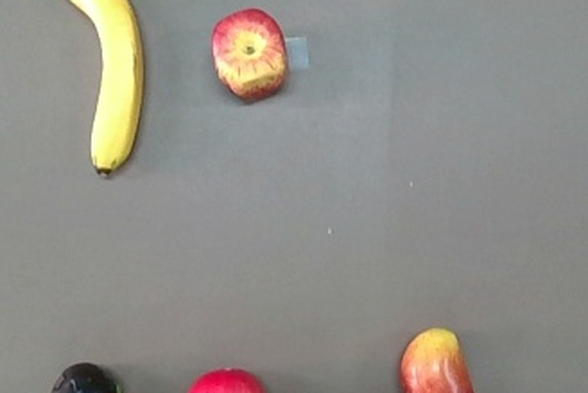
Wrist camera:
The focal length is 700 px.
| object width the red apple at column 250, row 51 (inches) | 2.4 |
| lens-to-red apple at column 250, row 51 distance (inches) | 23.2 |
